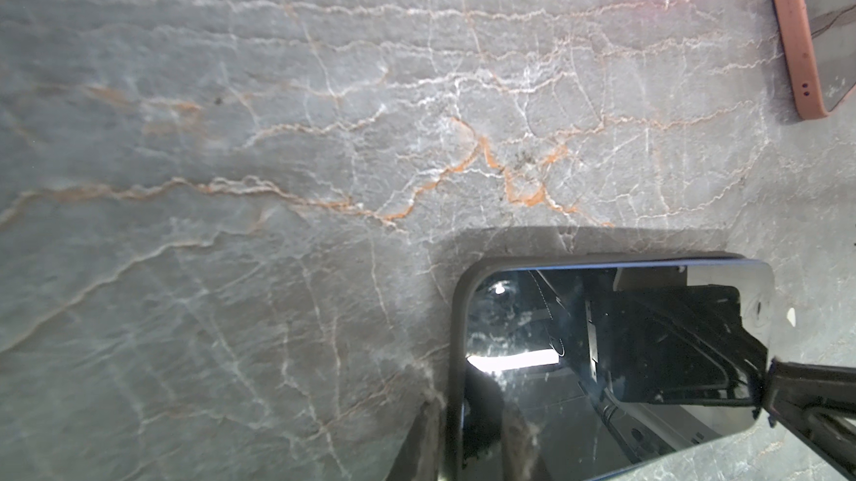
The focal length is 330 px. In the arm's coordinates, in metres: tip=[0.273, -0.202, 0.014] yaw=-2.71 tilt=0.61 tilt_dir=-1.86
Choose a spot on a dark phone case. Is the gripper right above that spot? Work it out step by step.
Dark phone case: at (458, 347)
Going straight down, the gripper lands at: (464, 418)
Offset right in the picture ≈ -0.001 m
Offset up in the picture ≈ 0.019 m
Picture right, in the arm's axes = (cos(yaw), sin(yaw)) = (cos(-2.71), sin(-2.71)) = (-0.908, -0.418)
Picture up, in the arm's axes = (-sin(yaw), cos(yaw)) = (0.418, -0.908)
Move = offset right × picture right + offset up × picture up = -0.001 × (-0.908, -0.418) + 0.019 × (0.418, -0.908) = (0.009, -0.017) m
Target = tip + move = (0.273, -0.202) + (0.009, -0.017) = (0.282, -0.219) m
Length of the move = √(0.009² + (-0.017)²) = 0.019 m
Lined up (within 0.02 m)? 0.019 < 0.02, so yes
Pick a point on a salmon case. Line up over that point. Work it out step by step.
Salmon case: at (794, 26)
Going straight down, the gripper lands at: (464, 418)
Offset right in the picture ≈ 0.188 m
Offset up in the picture ≈ 0.149 m
Picture right, in the arm's axes = (cos(yaw), sin(yaw)) = (cos(-2.71), sin(-2.71)) = (-0.908, -0.418)
Picture up, in the arm's axes = (-sin(yaw), cos(yaw)) = (0.418, -0.908)
Move = offset right × picture right + offset up × picture up = 0.188 × (-0.908, -0.418) + 0.149 × (0.418, -0.908) = (-0.108, -0.214) m
Target = tip + move = (0.273, -0.202) + (-0.108, -0.214) = (0.165, -0.416) m
Length of the move = √((-0.108)² + (-0.214)²) = 0.240 m
Already lined up (within 0.02 m)? 0.240 ≥ 0.02, so no
